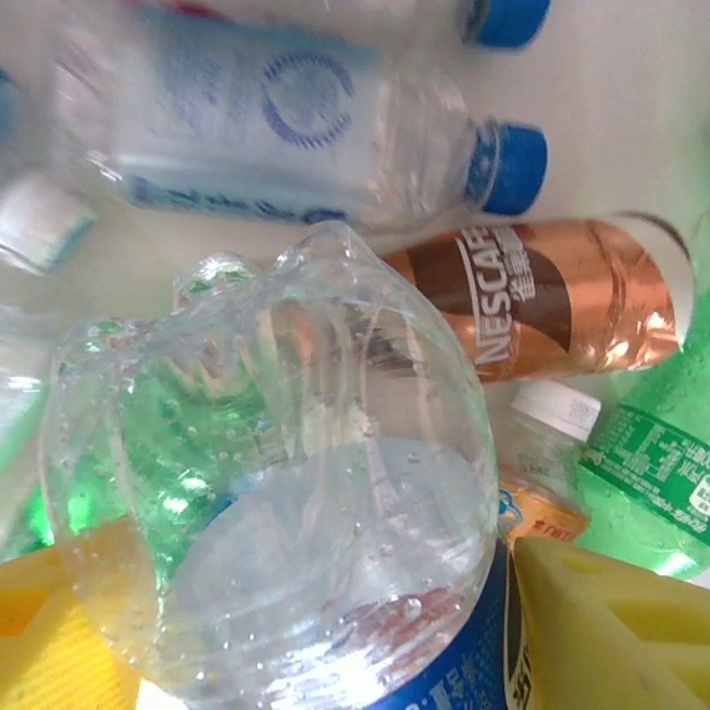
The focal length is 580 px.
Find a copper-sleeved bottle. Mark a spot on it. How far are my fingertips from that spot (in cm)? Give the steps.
Where the fingertips would meet: at (333, 562), depth ~ 9.4 cm
Copper-sleeved bottle: at (567, 296), depth ~ 19.0 cm
Forward = object depth - fingertip depth = 19.0 - 9.4 = 9.6 cm
Right of the fingertips ~ 7.8 cm
Down from the fingertips ~ -5.3 cm
Total distance = sqrt(forward**2 + right**2 + down**2) = sqrt(9.6**2 + 7.8**2 + (-5.3)**2) = 13.5 cm
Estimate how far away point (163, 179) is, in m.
0.171
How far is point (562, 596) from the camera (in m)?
0.073
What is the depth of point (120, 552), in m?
0.072
